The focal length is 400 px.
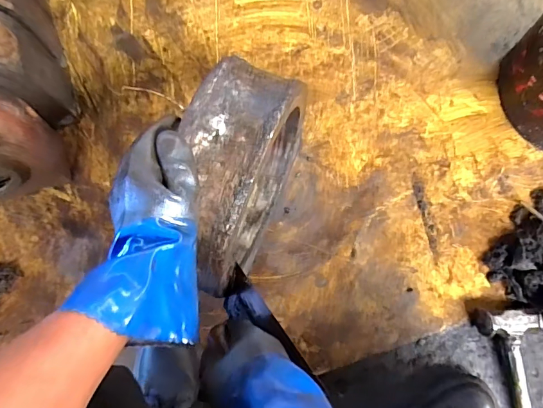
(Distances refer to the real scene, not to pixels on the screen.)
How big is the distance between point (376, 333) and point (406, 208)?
0.730 ft

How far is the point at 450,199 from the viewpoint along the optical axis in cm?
70.2

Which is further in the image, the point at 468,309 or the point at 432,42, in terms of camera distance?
the point at 432,42

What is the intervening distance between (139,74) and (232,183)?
47.7 cm

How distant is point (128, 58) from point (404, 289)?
667mm

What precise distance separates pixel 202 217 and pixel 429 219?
45.5 centimetres

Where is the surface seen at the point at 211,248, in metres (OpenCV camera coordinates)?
(-0.062, 0.046, 0.415)

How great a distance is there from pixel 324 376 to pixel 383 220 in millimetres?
284

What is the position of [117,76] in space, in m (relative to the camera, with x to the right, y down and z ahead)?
(-0.290, -0.242, 0.767)

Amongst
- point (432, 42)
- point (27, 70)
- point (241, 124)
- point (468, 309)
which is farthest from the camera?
point (432, 42)

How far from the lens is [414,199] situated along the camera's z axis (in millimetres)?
701

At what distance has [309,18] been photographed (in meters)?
0.774

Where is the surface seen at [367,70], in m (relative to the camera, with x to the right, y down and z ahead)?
(0.185, -0.255, 0.751)

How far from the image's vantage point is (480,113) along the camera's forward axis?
2.395ft

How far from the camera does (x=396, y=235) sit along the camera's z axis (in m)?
0.693

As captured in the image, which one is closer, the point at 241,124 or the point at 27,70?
the point at 241,124

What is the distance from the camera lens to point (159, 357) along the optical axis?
2.062 ft

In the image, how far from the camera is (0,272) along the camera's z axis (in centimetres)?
68.6

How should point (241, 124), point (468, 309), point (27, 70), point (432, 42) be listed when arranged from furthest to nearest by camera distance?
1. point (432, 42)
2. point (468, 309)
3. point (27, 70)
4. point (241, 124)

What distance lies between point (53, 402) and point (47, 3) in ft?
2.597

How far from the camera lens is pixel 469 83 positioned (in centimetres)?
74.6

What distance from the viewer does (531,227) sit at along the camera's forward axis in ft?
2.188

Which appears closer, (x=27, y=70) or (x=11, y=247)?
(x=27, y=70)
